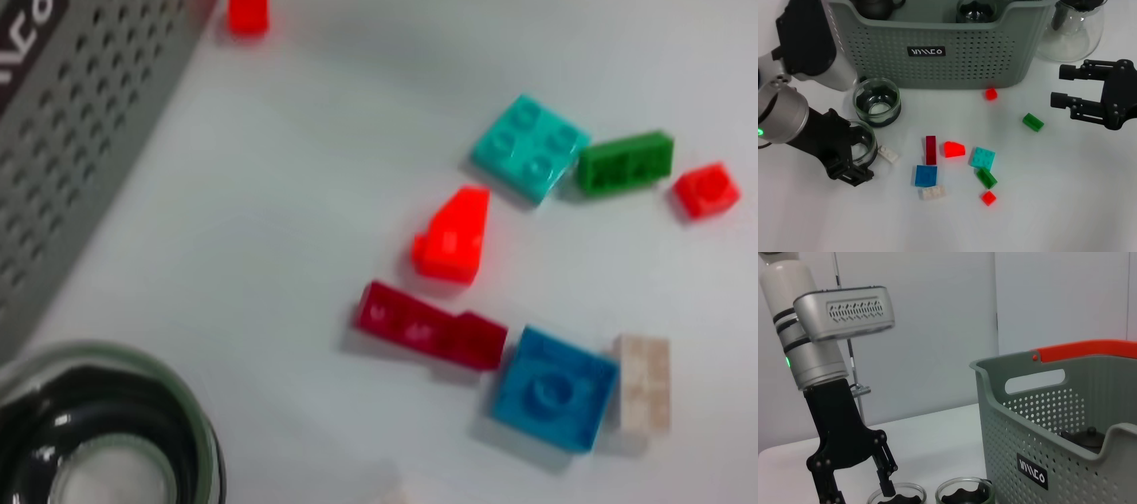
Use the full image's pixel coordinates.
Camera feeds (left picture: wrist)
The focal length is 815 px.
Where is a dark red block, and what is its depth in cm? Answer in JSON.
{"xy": [429, 324], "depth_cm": 27.2}
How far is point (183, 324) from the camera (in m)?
0.284
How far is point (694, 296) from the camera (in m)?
0.285
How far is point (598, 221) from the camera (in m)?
0.297
